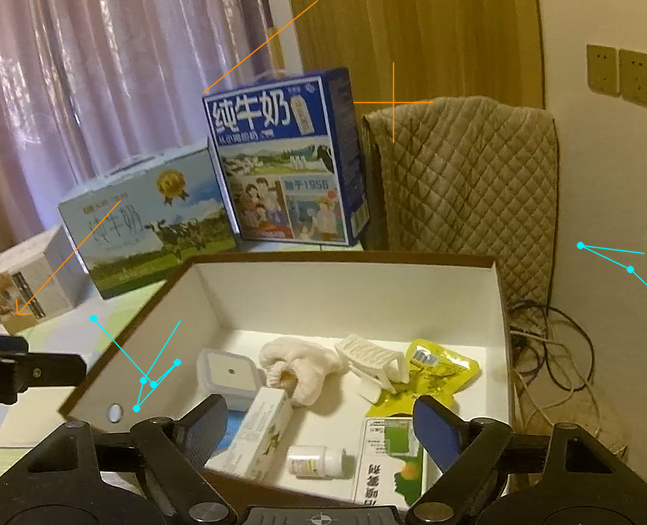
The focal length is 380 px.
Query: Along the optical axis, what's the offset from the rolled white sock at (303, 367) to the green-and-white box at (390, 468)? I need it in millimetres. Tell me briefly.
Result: -83 mm, approximately.
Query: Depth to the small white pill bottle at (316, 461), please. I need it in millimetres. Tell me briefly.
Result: Around 290 mm.
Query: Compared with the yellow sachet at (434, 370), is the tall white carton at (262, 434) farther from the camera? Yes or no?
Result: no
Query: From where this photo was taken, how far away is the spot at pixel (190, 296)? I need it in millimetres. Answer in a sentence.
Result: It's 442 mm away.
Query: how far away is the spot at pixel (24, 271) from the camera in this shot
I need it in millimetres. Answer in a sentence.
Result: It's 551 mm away.
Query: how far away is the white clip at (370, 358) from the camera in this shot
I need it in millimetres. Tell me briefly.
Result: Maybe 344 mm.
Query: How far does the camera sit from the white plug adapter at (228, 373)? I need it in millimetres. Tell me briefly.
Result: Somewhere near 375 mm.
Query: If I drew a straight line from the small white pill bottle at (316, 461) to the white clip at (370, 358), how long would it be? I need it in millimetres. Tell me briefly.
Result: roughly 107 mm
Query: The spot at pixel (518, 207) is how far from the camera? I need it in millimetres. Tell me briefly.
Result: 727 mm from the camera.
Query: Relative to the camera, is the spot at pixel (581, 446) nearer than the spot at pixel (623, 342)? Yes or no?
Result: yes
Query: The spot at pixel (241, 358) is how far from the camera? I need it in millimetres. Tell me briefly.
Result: Somewhere near 402 mm.
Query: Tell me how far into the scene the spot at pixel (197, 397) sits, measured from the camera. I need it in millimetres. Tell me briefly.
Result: Maybe 401 mm.
